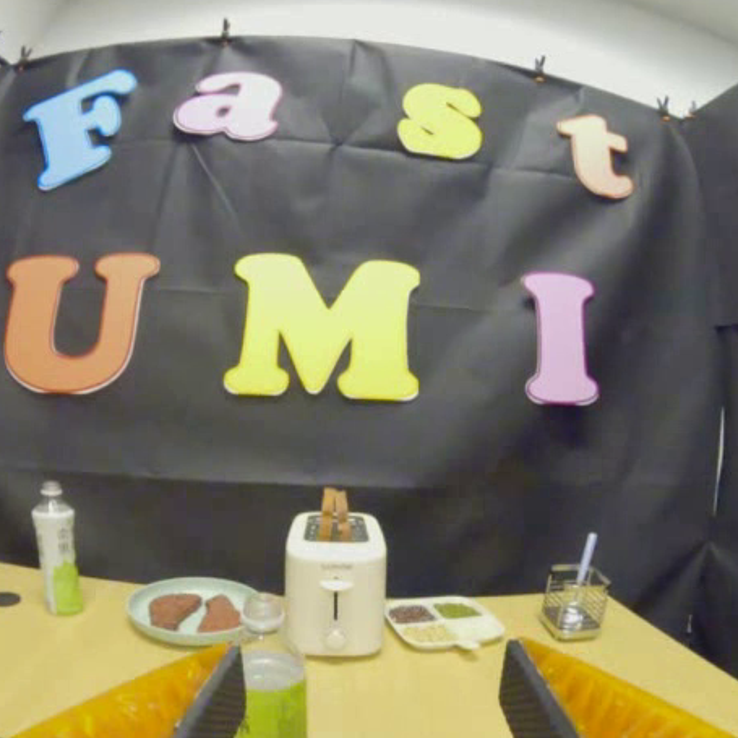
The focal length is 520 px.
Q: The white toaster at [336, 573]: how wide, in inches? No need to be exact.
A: About 5 inches across.
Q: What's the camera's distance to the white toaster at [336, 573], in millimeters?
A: I'd say 593 millimeters.
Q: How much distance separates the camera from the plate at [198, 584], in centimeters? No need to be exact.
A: Depth: 79 centimeters.
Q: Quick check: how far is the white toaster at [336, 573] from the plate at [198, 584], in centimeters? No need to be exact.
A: My estimate is 33 centimeters.
